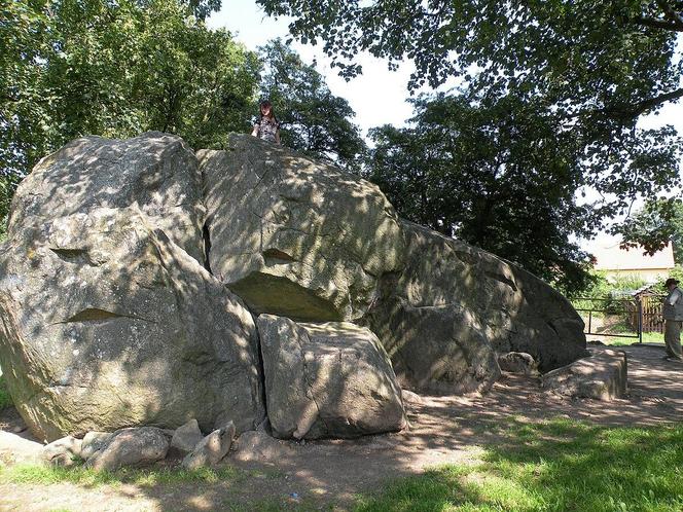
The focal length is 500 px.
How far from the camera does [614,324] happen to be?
24281mm

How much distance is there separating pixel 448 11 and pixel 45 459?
10.1 metres

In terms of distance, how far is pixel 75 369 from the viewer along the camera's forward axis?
5203mm

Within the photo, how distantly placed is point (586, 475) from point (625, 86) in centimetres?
912

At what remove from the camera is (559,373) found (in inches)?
315

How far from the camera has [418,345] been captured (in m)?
8.16

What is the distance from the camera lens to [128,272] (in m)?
5.58

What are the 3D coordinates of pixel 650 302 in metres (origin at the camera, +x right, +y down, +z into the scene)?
(13.61, 2.06, 21.83)

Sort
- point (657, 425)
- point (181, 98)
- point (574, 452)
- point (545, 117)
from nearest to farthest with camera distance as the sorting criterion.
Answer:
point (574, 452)
point (657, 425)
point (545, 117)
point (181, 98)

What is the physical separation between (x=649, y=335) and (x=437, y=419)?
16.6 meters

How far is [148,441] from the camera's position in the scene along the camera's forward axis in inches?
196

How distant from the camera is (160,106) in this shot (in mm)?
17016

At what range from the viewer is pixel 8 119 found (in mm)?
10695

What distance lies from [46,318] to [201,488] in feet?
8.32

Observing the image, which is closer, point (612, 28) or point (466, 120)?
point (612, 28)

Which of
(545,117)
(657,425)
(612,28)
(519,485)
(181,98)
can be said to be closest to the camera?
(519,485)

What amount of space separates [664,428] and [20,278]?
7415 millimetres

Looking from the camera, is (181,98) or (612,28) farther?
(181,98)

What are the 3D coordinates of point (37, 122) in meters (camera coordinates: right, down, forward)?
(-6.58, -2.89, 10.73)

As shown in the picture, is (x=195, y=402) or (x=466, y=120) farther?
(x=466, y=120)

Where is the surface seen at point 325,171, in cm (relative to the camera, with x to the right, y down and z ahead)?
(-27, -142, 827)

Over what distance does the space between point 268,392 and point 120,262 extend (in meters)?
2.27

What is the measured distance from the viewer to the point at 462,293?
989cm
